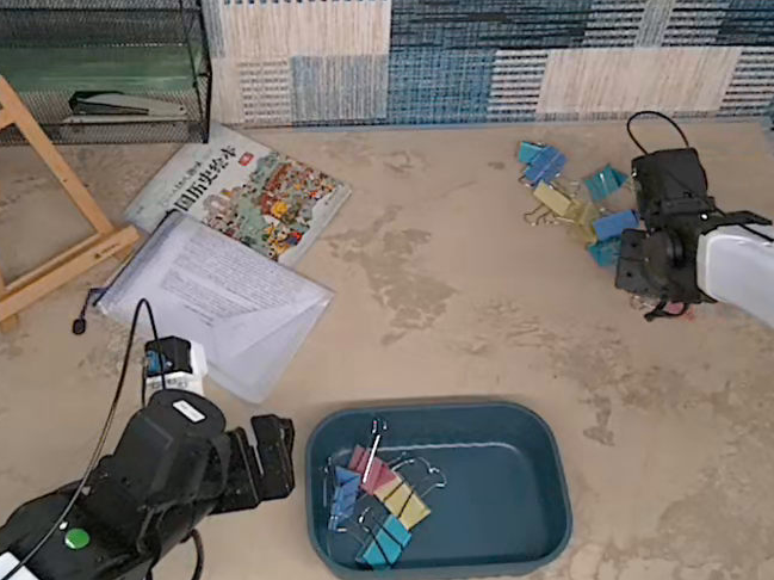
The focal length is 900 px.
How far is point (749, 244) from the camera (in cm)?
70.0
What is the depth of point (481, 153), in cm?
120.6
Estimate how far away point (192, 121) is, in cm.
108.0
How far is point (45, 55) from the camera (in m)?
1.12
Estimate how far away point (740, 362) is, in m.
1.00
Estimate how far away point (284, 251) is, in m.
1.10
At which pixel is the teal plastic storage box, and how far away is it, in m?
(512, 519), 0.893 m
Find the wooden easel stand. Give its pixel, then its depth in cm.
(111, 242), 105.0 cm
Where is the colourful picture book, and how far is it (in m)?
(277, 202), 1.139 m
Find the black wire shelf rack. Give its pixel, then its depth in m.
(124, 37), 1.139 m
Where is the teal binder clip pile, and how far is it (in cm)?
(607, 179), 110.6 cm
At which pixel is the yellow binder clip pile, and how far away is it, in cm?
(552, 205), 113.3 cm
